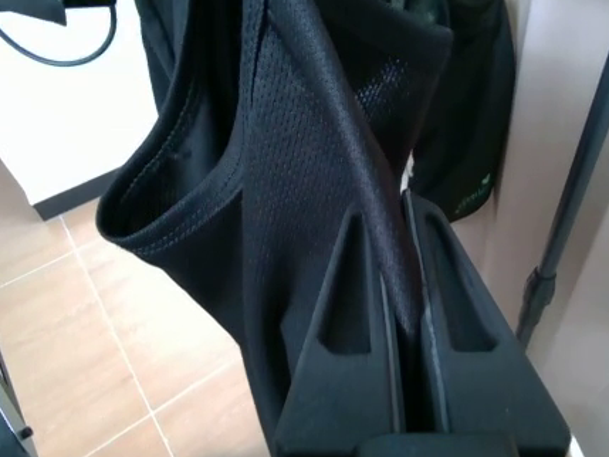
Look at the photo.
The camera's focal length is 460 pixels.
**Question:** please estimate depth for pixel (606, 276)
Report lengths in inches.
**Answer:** 27.5 inches

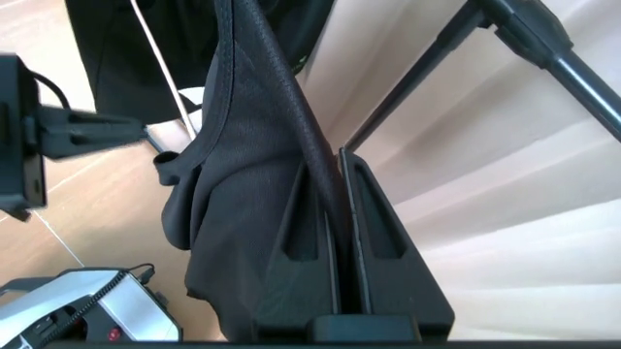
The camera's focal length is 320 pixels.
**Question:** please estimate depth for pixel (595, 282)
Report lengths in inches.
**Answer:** 25.0 inches

